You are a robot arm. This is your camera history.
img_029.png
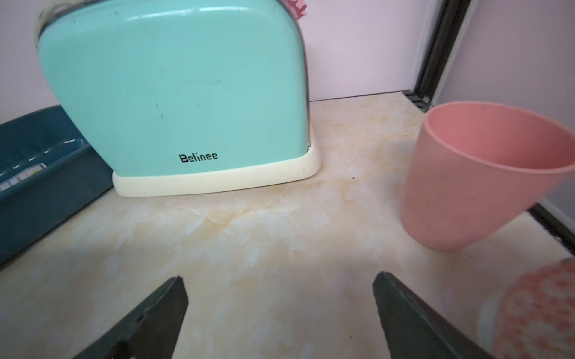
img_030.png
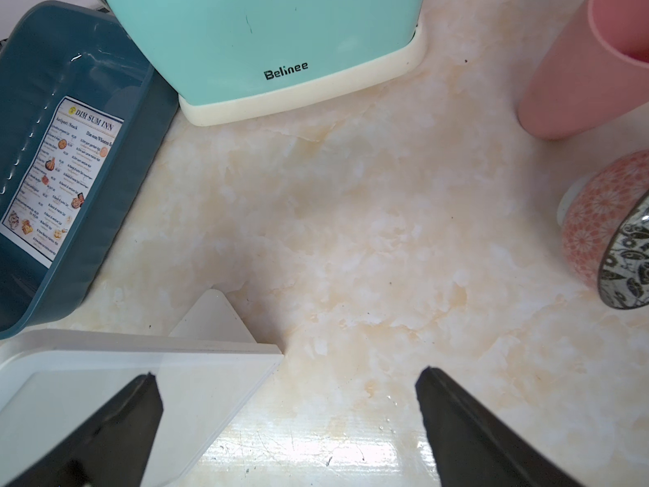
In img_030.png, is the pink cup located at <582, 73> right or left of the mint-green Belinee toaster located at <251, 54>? right
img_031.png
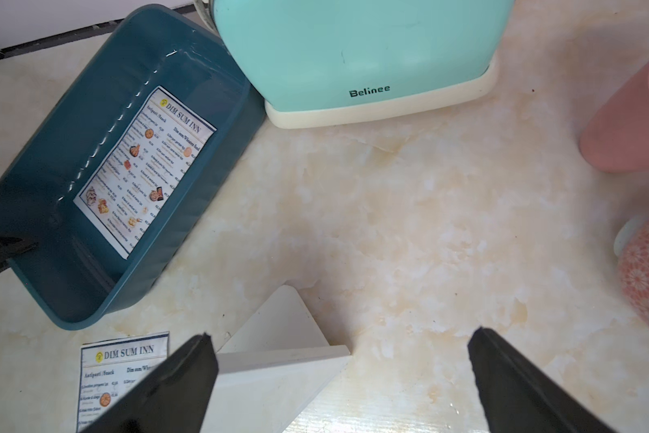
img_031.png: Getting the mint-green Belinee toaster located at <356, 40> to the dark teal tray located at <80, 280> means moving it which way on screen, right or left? left
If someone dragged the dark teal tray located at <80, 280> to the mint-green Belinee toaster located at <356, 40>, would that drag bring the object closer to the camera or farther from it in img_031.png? closer
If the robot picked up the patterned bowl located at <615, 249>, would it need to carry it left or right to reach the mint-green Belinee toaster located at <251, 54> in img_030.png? left
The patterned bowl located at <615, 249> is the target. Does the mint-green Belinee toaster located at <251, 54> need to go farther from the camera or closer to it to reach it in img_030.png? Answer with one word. closer
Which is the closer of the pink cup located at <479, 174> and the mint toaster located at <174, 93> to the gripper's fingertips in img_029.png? the pink cup
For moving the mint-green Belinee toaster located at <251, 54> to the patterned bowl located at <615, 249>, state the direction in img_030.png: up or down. down
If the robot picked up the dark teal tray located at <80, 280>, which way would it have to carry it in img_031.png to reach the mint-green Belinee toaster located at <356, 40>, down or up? up
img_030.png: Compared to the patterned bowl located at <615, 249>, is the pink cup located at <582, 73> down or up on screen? up
